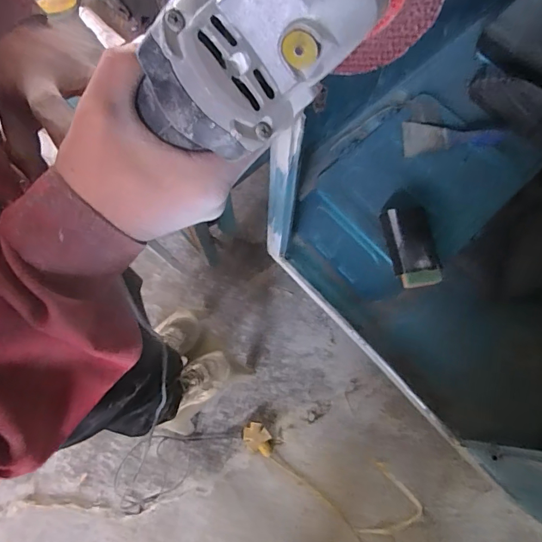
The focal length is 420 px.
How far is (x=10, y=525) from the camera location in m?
1.38

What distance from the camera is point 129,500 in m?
1.40

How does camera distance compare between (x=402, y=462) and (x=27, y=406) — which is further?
(x=402, y=462)

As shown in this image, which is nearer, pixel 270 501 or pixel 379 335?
pixel 379 335

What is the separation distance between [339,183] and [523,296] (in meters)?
0.60

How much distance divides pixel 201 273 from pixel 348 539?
1012 millimetres

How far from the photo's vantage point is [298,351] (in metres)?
1.56

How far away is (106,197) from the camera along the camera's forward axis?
0.21 meters

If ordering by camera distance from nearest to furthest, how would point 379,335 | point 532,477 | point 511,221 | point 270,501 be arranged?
1. point 532,477
2. point 511,221
3. point 379,335
4. point 270,501

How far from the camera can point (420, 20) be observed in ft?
0.62

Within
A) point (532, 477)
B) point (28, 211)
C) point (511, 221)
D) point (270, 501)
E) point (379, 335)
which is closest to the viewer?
point (28, 211)

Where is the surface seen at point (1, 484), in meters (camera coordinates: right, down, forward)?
(-0.893, 0.705, 1.441)

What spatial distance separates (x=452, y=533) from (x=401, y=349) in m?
0.66

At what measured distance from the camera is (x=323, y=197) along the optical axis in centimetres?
91.8

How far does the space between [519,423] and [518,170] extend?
2.046 ft

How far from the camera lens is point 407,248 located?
2.758ft

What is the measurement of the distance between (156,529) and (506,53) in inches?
66.07

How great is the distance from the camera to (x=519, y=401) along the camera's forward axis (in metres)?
1.08

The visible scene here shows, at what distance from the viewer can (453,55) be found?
3.381 feet

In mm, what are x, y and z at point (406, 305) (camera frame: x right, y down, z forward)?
(379, 93, 1180)

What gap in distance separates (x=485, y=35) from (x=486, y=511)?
1.39m

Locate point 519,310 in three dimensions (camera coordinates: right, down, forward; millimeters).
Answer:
(656, 102, 1114)
